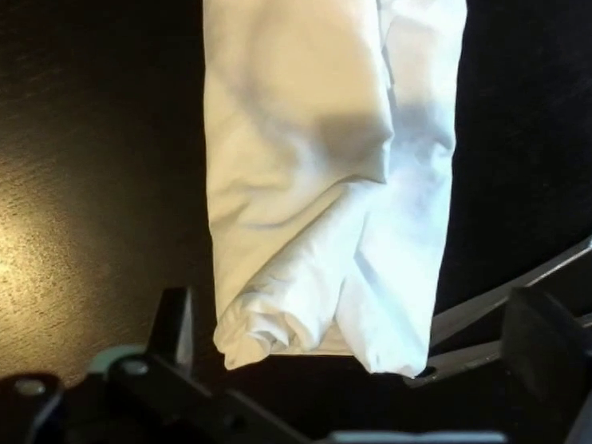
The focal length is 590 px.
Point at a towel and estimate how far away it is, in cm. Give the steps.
Position in the image: (334, 19)
Opposite edges: (207, 161), (451, 161)
Size in the image = 451 - 207 = 244 px
True size ≈ 15.6 cm
Depth = focal length · true size / size in the image = 590 · 15.6 / 244 = 37.7 cm
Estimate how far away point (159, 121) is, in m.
0.376
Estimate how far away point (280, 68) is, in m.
0.351
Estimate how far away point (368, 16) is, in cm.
36.3
